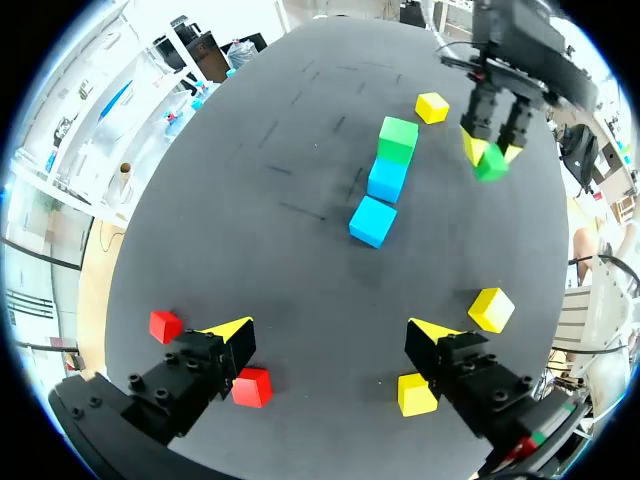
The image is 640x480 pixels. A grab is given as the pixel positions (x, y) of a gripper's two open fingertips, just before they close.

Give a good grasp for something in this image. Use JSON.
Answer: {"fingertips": [[365, 153], [419, 170]]}

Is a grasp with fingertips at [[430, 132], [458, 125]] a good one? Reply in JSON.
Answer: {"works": false, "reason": "misses"}

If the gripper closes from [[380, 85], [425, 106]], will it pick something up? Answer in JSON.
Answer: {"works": false, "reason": "finger_hits_object"}

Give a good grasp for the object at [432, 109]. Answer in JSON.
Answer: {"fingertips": [[414, 97], [449, 130]]}

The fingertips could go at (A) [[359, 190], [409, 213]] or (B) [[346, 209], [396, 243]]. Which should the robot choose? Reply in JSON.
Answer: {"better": "B", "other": "slips"}

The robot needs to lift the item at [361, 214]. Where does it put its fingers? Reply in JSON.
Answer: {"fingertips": [[346, 214], [397, 240]]}

